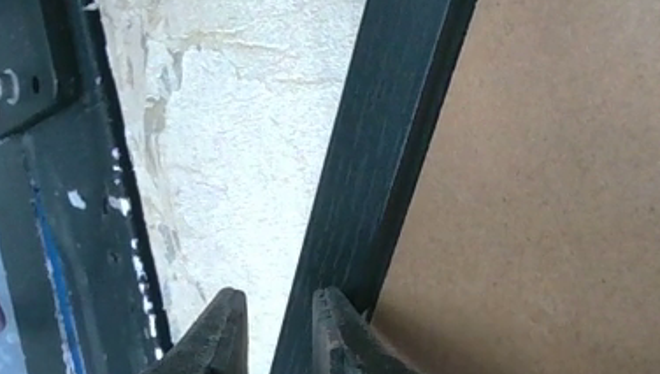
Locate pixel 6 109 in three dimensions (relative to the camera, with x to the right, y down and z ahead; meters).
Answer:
(-0.124, -0.029, 0.286)

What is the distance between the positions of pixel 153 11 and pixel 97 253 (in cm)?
9.2

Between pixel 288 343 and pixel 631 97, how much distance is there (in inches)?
3.54

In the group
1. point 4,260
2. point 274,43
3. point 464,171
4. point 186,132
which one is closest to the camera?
point 464,171

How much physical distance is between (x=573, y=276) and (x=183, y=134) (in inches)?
5.37

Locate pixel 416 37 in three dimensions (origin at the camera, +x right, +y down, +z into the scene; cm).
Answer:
(1.4, -2.5, 13.0)

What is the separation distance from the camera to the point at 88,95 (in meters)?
0.257

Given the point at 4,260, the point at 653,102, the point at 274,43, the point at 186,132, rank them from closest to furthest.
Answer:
the point at 653,102 < the point at 274,43 < the point at 186,132 < the point at 4,260

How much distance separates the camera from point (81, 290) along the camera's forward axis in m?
0.280

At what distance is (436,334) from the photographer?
14.2 cm

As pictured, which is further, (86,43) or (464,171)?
(86,43)

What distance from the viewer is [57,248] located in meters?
0.289

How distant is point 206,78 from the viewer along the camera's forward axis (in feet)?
0.702

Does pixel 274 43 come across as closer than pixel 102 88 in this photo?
Yes

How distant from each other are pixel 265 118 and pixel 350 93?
59 mm

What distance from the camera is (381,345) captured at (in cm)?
11.0

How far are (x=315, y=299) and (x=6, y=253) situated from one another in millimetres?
224

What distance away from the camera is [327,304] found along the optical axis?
13.2 cm

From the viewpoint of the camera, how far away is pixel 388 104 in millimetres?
136

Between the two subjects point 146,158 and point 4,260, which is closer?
point 146,158

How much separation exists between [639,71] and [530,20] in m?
0.019

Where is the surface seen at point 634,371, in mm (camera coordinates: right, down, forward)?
(46, 28, 115)

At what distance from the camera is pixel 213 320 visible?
0.120 m
